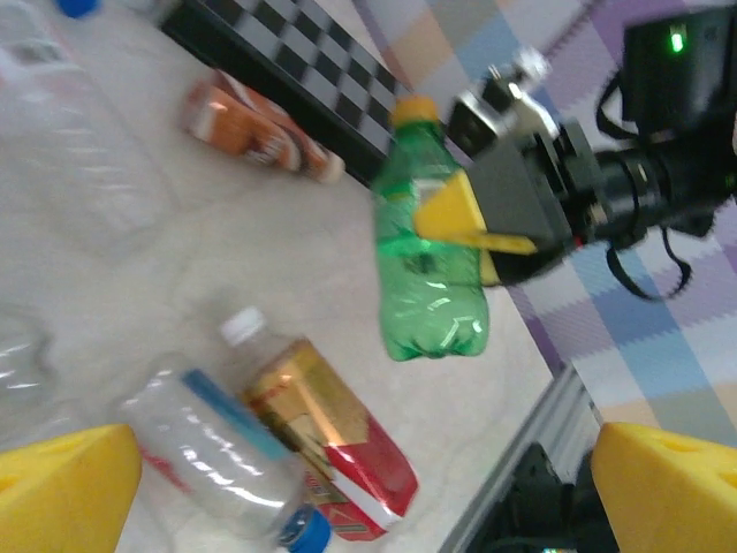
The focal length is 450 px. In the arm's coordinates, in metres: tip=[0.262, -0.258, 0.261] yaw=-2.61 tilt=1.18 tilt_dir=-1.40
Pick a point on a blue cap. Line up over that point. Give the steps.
Blue cap: at (302, 533)
Going straight down, the gripper lands at: (74, 528)
Error right in the picture ≈ 0.124 m
Error up in the picture ≈ 0.001 m
Picture right, in the arm's axes = (cos(yaw), sin(yaw)) = (cos(-2.61), sin(-2.61)) = (-0.862, -0.507)
Picture up, in the arm's axes = (-sin(yaw), cos(yaw)) = (0.507, -0.862)
Move = error right × picture right + error up × picture up = 0.124 × (-0.862, -0.507) + 0.001 × (0.507, -0.862) = (-0.106, -0.064) m
Goal = tip + move = (0.262, -0.258) + (-0.106, -0.064) = (0.156, -0.322) m
Distance to move = √((-0.106)² + (-0.064)²) = 0.124 m
Lined up to begin with (within 0.02 m)? 0.124 ≥ 0.02, so no
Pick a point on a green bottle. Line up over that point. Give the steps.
Green bottle: at (426, 247)
Going straight down, the gripper lands at: (74, 528)
Error right in the picture ≈ 0.096 m
Error up in the picture ≈ 0.134 m
Picture right, in the arm's axes = (cos(yaw), sin(yaw)) = (cos(-2.61), sin(-2.61)) = (-0.862, -0.507)
Picture up, in the arm's axes = (-sin(yaw), cos(yaw)) = (0.507, -0.862)
Move = error right × picture right + error up × picture up = 0.096 × (-0.862, -0.507) + 0.134 × (0.507, -0.862) = (-0.015, -0.164) m
Goal = tip + move = (0.262, -0.258) + (-0.015, -0.164) = (0.247, -0.422) m
Distance to move = √((-0.015)² + (-0.164)²) = 0.165 m
Lined up to begin with (within 0.02 m)? 0.165 ≥ 0.02, so no
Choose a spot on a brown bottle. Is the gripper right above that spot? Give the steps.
Brown bottle: at (248, 128)
Going straight down, the gripper lands at: (74, 528)
Error right in the picture ≈ 0.025 m
Error up in the picture ≈ 0.294 m
Picture right, in the arm's axes = (cos(yaw), sin(yaw)) = (cos(-2.61), sin(-2.61)) = (-0.862, -0.507)
Picture up, in the arm's axes = (-sin(yaw), cos(yaw)) = (0.507, -0.862)
Move = error right × picture right + error up × picture up = 0.025 × (-0.862, -0.507) + 0.294 × (0.507, -0.862) = (0.128, -0.266) m
Goal = tip + move = (0.262, -0.258) + (0.128, -0.266) = (0.390, -0.524) m
Distance to move = √(0.128² + (-0.266)²) = 0.295 m
Lined up (within 0.02 m)? 0.295 ≥ 0.02, so no
